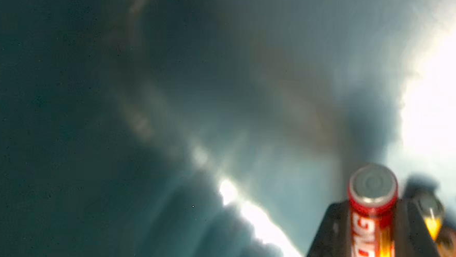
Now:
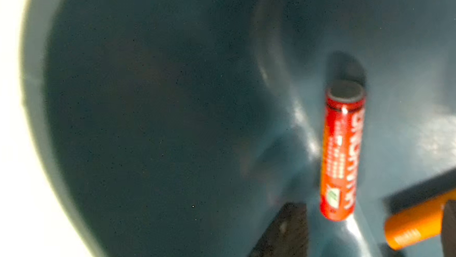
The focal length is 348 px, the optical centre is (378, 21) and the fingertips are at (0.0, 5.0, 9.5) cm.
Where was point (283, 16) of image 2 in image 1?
[146, 53]
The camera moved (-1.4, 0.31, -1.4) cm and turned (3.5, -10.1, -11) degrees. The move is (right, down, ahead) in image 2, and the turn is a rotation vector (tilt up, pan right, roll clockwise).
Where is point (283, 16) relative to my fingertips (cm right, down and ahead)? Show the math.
Match in image 1: (146, 53)
Lens distortion: small
Corrected for the turn = (146, 53) rotated by (-3.5, 10.1, 11) degrees = (222, 35)
Shift in x = 222 − 283 = -61 px
Pixels from centre = 222 − 378 = -156 px
Depth = (focal length × move right − pixels from centre × move ahead) / shift = (348 × (-1.4) − (-156) × (-1.4)) / (-61) = (-487.2 − 218.4) / (-61) = -705.6 / (-61) = 11.6 cm
Right of the camera = (x − centre x) × depth / focal length = (283 − 378) × 11.6 / 348 = -3.2 cm
Down from the camera = (y − centre y) × depth / focal length = (16 − 21) × 11.6 / 348 = -0.2 cm
From the fingertips = (right, down, depth) − fingertips = (-3.2, -0.2, 11.6) − (0.0, 5.0, 9.5) = (-3.2, -5.2, 2.1) cm
Would closing now pinch that exact spot? no
